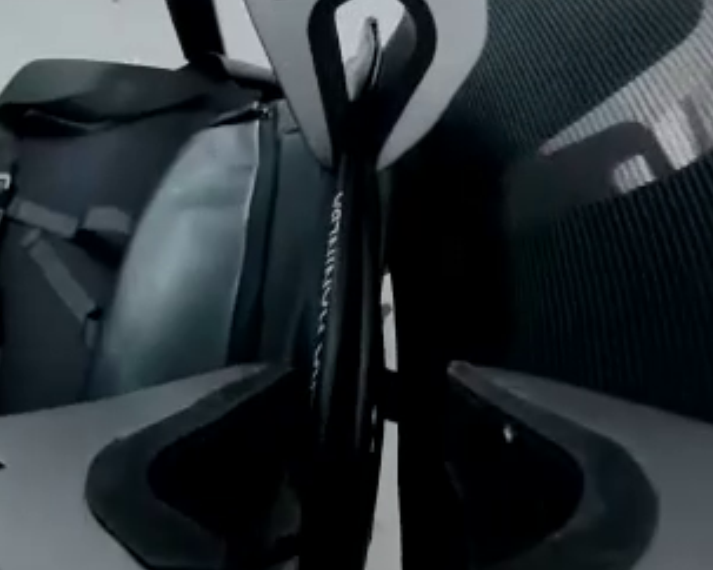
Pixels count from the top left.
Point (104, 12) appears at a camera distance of 35 in.
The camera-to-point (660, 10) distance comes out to 4 in.
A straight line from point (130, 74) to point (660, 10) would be 18 in long.
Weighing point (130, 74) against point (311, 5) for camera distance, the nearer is point (311, 5).
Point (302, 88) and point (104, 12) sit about 58 in from each other.
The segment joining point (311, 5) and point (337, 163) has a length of 3 in.
